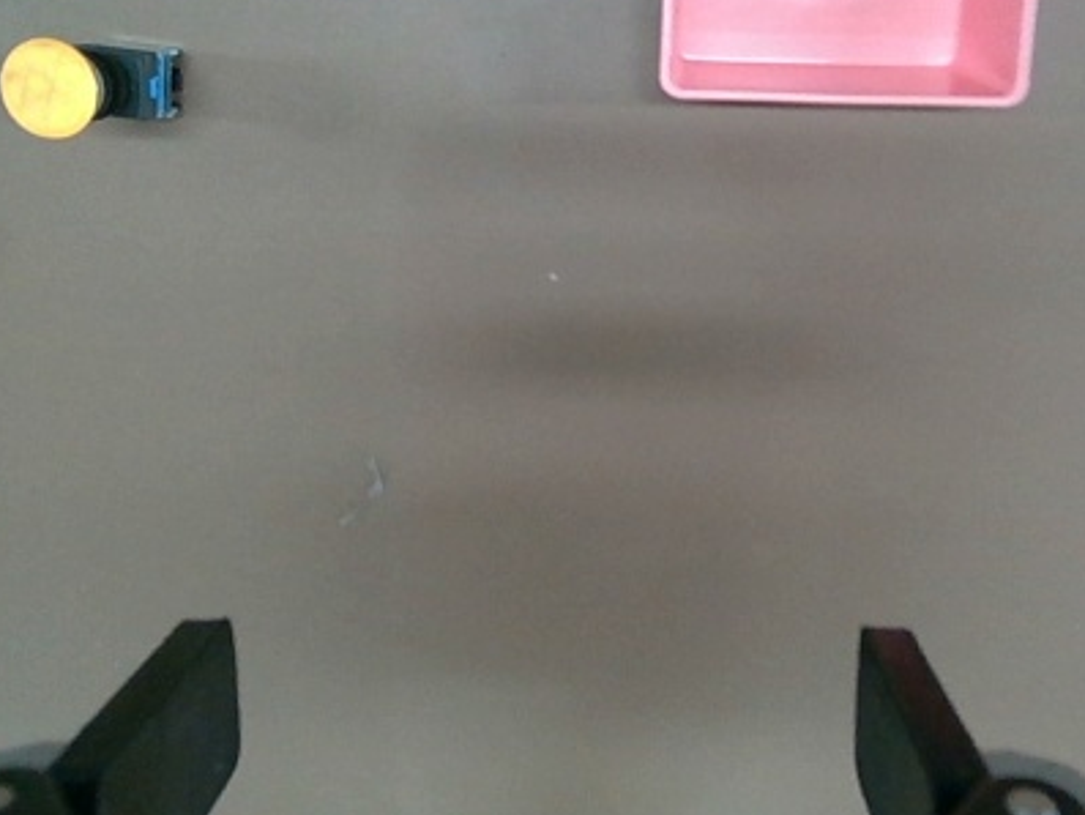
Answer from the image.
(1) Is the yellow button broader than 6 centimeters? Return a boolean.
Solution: False
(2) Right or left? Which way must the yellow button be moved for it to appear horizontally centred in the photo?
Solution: right
